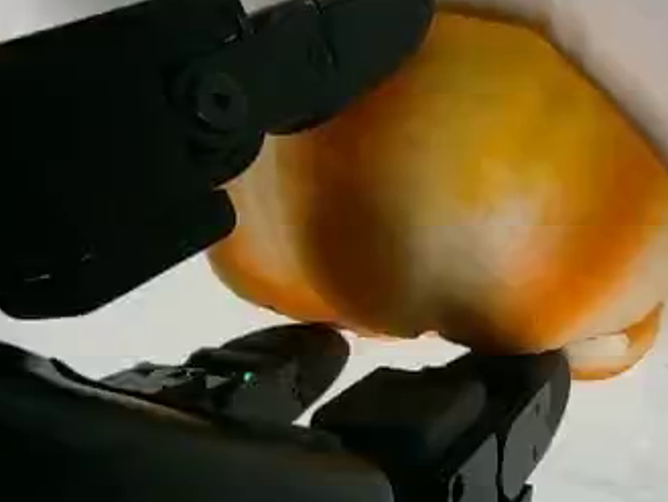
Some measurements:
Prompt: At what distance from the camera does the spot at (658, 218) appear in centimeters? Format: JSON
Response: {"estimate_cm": 13.9}

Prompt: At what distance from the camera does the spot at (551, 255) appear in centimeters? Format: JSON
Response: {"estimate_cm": 12.3}

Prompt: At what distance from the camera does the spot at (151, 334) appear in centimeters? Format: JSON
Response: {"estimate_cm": 28.9}

